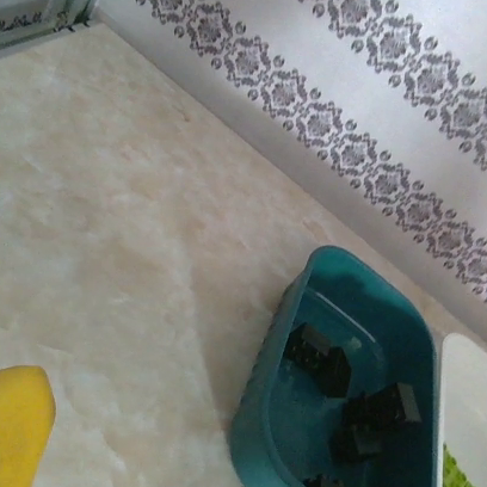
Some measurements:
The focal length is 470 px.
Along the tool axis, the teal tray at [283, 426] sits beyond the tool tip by 203 millimetres.
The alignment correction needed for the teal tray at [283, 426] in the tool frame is 1 millimetre to the left and 248 millimetres down.
